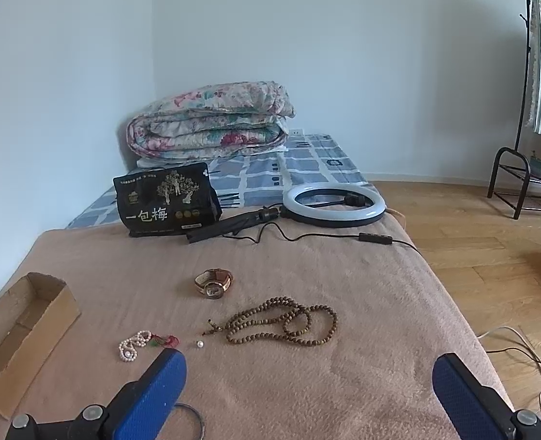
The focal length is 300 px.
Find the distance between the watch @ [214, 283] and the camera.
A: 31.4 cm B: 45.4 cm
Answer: B
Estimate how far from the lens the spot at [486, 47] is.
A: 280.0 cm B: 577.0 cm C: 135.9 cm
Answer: C
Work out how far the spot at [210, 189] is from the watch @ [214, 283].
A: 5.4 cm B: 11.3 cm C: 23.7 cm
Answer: C
